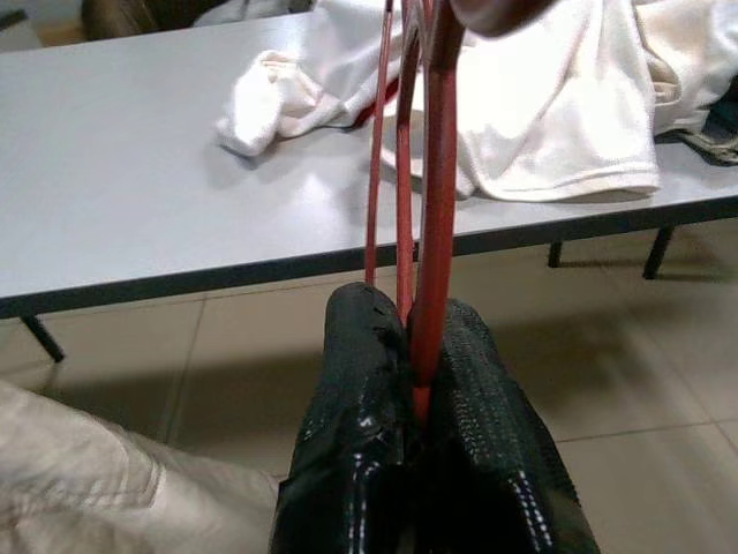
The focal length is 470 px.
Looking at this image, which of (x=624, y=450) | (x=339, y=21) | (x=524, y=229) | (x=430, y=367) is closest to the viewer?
(x=430, y=367)

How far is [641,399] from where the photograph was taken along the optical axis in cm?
94.2

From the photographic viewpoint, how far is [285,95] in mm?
364

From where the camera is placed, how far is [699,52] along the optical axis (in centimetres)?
26.4

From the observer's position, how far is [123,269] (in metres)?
0.268

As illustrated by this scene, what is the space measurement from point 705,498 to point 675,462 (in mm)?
64

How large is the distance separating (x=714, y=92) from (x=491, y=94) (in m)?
0.125

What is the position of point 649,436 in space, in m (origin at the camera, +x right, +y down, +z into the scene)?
(0.540, 0.306, 0.888)

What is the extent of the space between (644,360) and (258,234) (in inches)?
39.70

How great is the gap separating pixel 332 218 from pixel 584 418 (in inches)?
33.26

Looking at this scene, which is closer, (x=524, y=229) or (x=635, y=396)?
(x=524, y=229)

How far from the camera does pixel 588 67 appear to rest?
0.913ft

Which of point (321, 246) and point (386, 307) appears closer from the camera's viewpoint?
point (386, 307)

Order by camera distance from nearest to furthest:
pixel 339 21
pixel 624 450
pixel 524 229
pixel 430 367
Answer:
pixel 430 367 → pixel 524 229 → pixel 339 21 → pixel 624 450

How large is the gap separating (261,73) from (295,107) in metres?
0.044

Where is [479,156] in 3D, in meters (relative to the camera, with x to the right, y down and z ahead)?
(0.066, -0.068, 0.270)

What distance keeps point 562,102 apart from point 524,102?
0.021 m

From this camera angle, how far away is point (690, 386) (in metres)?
0.956

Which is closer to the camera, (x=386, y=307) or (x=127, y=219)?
(x=386, y=307)

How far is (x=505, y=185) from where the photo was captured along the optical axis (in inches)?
10.45

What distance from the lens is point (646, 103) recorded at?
0.258 m

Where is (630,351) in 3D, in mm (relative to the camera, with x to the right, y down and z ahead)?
(583, 168, 1029)

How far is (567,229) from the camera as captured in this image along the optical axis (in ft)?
0.820
